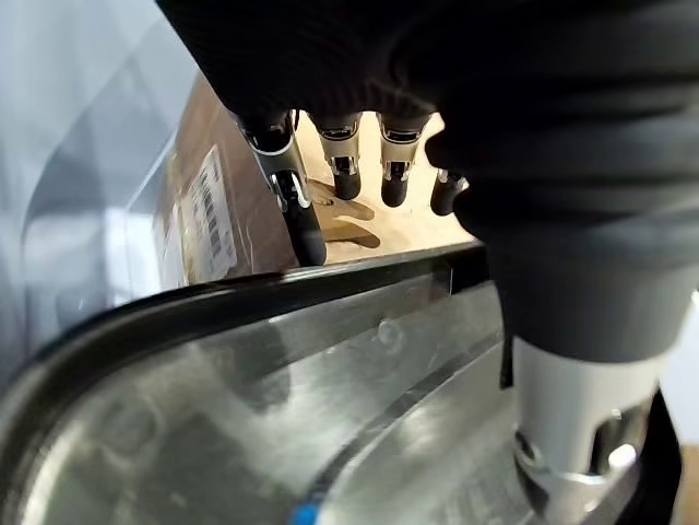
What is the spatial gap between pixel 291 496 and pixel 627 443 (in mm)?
81

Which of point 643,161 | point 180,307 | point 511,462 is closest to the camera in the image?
point 643,161

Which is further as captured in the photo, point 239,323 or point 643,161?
point 239,323

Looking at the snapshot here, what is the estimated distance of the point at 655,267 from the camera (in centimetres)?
4.8

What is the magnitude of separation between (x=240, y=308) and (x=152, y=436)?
0.123 feet

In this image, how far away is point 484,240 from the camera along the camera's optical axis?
0.201 ft

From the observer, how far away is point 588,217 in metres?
0.048

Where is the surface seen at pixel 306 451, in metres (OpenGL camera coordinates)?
(-0.015, -0.049, -0.100)

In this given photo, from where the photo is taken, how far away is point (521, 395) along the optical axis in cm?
7.2

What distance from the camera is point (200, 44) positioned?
67mm

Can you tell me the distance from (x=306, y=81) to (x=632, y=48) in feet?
0.181

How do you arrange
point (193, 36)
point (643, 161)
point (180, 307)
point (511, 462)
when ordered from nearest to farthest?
point (643, 161) < point (193, 36) < point (180, 307) < point (511, 462)

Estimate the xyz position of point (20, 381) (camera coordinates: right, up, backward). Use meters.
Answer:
(-0.071, -0.021, -0.072)

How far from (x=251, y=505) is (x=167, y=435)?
1.12 inches

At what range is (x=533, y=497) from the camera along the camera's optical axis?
7.7 cm

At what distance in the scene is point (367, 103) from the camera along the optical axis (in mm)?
76

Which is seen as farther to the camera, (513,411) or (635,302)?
(513,411)

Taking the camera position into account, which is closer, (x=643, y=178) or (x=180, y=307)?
(x=643, y=178)

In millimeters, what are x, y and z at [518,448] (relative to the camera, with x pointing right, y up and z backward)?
(36, -38, -77)

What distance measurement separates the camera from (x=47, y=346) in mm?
79

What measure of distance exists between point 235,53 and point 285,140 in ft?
0.145

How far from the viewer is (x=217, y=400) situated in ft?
0.302

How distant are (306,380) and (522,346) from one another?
67 mm
